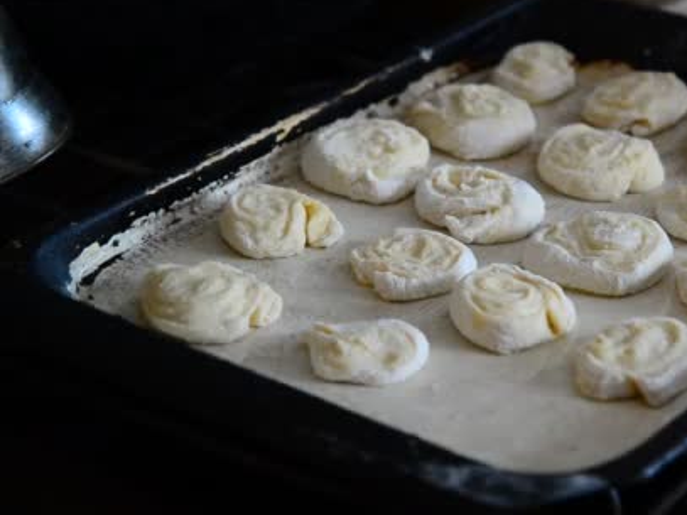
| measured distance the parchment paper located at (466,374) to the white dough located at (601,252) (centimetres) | 12.8 |
